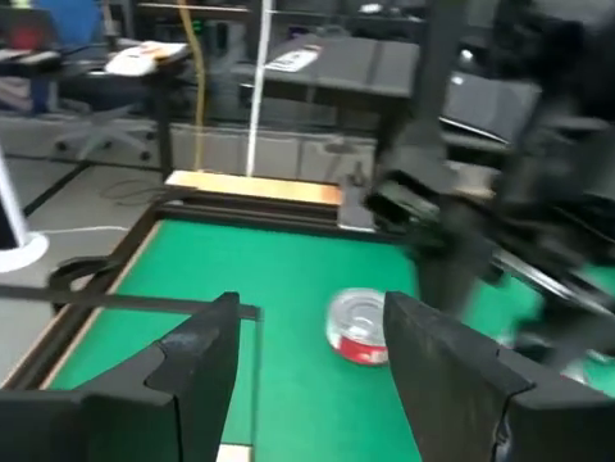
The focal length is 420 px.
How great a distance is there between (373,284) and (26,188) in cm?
236.2

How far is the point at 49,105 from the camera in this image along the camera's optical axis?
8.149ft

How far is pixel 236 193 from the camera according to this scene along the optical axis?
0.671 metres

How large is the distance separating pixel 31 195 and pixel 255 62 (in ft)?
6.195

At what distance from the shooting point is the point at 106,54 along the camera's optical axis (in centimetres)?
184.4

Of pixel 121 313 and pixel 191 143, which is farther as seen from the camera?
pixel 191 143

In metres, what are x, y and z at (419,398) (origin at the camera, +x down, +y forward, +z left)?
(0.035, 0.087, -0.023)

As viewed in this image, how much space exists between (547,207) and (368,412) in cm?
25.6

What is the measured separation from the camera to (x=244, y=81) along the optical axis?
0.870m

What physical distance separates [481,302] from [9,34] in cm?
233.7

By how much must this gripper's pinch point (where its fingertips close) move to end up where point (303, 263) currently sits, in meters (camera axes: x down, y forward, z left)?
(0.024, 0.447, 0.010)

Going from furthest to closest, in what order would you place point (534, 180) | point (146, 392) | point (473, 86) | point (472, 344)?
point (473, 86) > point (534, 180) > point (472, 344) > point (146, 392)

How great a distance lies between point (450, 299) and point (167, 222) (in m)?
0.497

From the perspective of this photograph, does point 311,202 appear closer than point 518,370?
No

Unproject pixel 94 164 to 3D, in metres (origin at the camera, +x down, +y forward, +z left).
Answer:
(-0.411, 2.491, 1.328)

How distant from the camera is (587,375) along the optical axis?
17.38 inches

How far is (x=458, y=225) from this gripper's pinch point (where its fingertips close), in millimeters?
117

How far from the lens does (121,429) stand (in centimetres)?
3.8

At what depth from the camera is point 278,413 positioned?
370mm

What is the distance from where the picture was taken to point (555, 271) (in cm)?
22.0

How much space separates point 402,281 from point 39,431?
53.2 centimetres

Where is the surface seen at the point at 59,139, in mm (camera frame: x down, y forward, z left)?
(-630, 2730, 1703)

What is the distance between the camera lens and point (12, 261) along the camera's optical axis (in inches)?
65.94

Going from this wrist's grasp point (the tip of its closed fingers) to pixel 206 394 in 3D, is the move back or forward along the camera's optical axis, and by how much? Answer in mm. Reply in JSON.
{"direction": "back", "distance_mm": 45}

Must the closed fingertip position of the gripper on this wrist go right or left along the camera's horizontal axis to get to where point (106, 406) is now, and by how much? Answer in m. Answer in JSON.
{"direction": "left", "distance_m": 0.020}

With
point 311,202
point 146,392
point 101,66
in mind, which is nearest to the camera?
point 146,392

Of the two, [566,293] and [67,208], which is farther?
[67,208]
